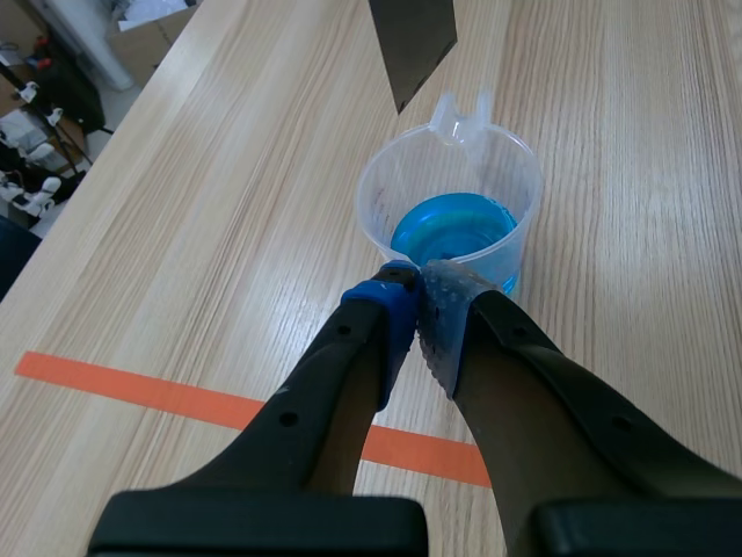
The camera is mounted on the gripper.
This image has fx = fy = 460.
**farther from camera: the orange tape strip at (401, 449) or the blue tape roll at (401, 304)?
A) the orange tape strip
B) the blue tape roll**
A)

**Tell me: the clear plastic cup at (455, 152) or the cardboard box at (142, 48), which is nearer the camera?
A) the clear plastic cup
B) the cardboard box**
A)

